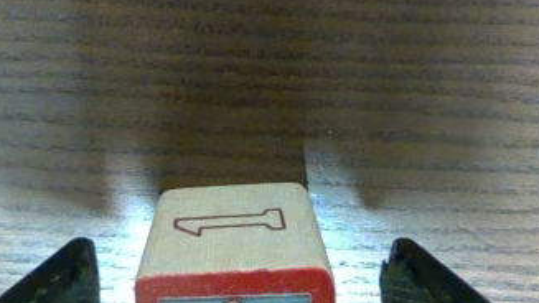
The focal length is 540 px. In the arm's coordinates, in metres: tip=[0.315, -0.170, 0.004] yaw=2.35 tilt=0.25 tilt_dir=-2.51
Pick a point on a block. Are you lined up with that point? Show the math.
Block: pixel (231, 237)
Spot straight below the gripper: (231, 270)
Offset right in the picture ≈ -0.001 m
Offset up in the picture ≈ 0.009 m
Picture right, in the arm's axes = (cos(yaw), sin(yaw)) = (cos(2.35), sin(2.35)) = (-0.703, 0.711)
Picture up, in the arm's axes = (-sin(yaw), cos(yaw)) = (-0.711, -0.703)
Move = offset right × picture right + offset up × picture up = -0.001 × (-0.703, 0.711) + 0.009 × (-0.711, -0.703) = (-0.006, -0.007) m
New position = tip + move = (0.315, -0.170) + (-0.006, -0.007) = (0.309, -0.177) m
Distance to move = √((-0.006)² + (-0.007)²) = 0.009 m
Lined up (within 0.02 m)? 0.009 < 0.02, so yes
